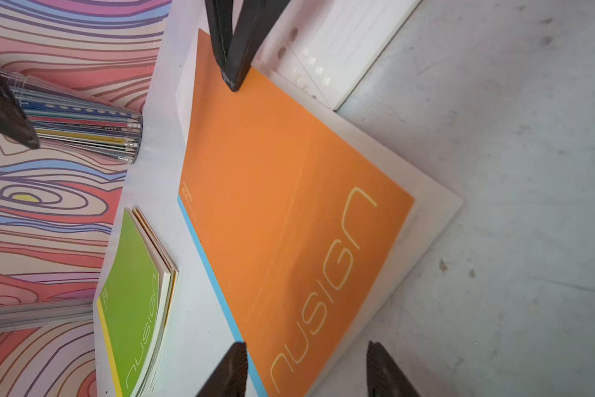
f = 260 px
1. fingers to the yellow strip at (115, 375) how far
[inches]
12.8 inches.
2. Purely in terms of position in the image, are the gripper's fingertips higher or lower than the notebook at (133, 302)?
Lower.
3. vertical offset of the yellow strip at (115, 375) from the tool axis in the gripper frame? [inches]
Down by 8.1 inches.
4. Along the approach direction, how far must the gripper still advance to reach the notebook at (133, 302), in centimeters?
16.8 centimeters.
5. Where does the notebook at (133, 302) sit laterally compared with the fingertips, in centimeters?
Left by 20.0 centimeters.
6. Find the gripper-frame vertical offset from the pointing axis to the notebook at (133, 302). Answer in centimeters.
Down by 14.3 centimeters.
